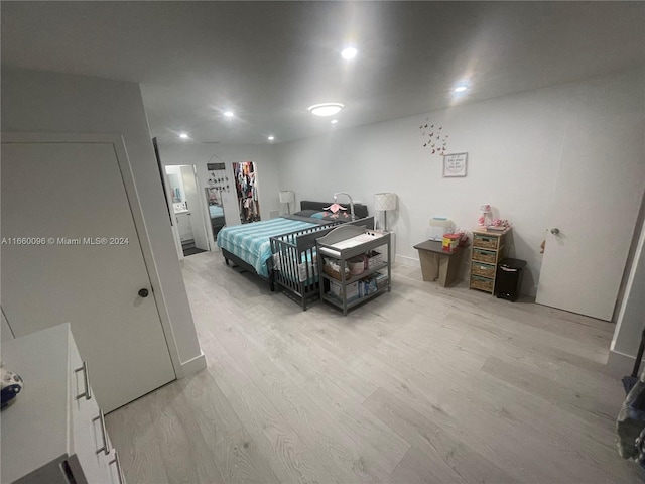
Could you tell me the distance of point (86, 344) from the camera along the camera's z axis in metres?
1.81

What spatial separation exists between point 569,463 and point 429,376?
33.5 inches

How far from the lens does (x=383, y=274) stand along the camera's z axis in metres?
3.87

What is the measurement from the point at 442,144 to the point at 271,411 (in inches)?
147

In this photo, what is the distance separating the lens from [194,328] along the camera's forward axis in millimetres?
2264

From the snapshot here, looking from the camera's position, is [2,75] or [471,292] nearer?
[2,75]

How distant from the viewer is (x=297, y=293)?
334cm

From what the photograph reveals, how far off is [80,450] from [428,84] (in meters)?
3.09

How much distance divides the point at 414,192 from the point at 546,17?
9.08 ft

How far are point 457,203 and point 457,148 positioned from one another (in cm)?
74

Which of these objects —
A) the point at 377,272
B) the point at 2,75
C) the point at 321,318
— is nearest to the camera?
the point at 2,75

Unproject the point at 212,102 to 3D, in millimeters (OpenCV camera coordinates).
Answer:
(-1068, -1351, 2461)

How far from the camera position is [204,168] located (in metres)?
5.77

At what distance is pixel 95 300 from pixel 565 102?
177 inches

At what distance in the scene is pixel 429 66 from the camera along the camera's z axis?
1886 millimetres

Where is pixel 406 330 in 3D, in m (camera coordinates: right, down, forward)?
(0.90, 0.94, 2.71)

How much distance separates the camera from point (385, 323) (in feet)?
9.36

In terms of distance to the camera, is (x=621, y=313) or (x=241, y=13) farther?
(x=621, y=313)

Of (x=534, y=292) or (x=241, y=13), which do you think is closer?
(x=241, y=13)

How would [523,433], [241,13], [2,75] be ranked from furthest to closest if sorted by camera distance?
[523,433]
[2,75]
[241,13]

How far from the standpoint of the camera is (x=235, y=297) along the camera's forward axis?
369 cm

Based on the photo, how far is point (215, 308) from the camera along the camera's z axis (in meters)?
3.43

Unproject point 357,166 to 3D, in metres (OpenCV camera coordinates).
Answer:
(0.65, -1.41, 4.78)
